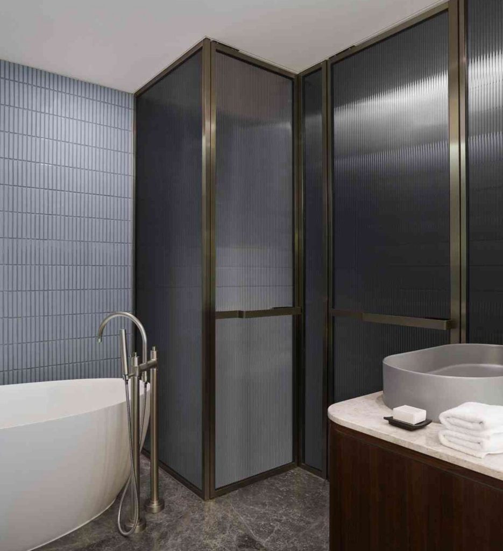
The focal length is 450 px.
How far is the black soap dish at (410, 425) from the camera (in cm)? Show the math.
Edge pixels: (383, 418), (431, 422)
Actual size ≈ 15.1 cm
Size in the image = √((431 - 383)² + (422 - 418)²) = 48 px
Depth = focal length × actual size / size in the image = 450 × 15.1 / 48 = 141.6 cm
